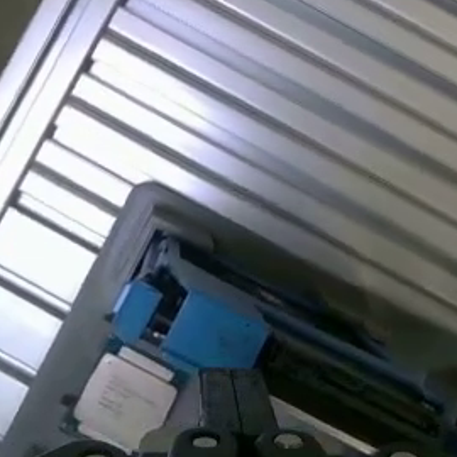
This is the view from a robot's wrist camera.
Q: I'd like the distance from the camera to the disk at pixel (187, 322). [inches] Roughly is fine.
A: 7 inches, roughly.
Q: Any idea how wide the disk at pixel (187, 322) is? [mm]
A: About 25 millimetres.
